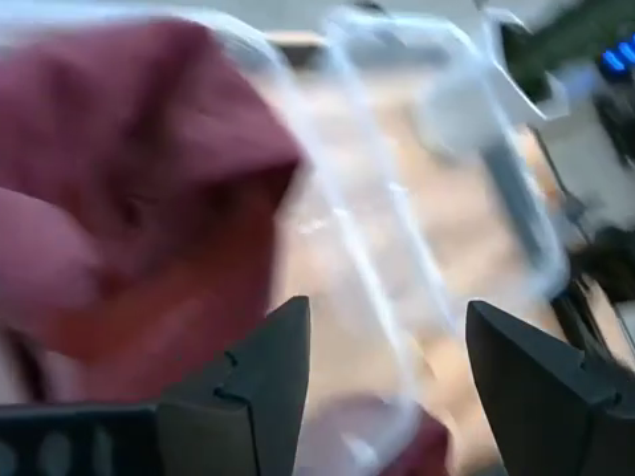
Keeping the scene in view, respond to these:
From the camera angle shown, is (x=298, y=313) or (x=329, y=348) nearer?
(x=298, y=313)

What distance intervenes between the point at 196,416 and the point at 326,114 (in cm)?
45.8

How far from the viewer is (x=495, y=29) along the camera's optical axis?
45.7 centimetres

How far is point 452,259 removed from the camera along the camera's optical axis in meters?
0.519

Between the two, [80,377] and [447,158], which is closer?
[80,377]

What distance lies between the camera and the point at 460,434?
0.443 m

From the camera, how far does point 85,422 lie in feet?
0.122

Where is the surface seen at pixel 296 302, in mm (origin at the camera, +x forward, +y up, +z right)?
(102, -15, -5)

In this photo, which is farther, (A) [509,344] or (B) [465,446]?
(B) [465,446]

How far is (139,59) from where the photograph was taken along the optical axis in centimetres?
22.0

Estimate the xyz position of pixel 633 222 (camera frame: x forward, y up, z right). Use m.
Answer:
(0.524, 0.021, 0.412)

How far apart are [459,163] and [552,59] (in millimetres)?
183

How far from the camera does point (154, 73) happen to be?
0.224 metres

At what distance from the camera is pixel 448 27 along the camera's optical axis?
375 millimetres

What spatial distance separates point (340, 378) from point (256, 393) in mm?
344

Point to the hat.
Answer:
(101, 186)

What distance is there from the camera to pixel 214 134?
0.745 feet

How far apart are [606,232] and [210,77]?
0.546 m
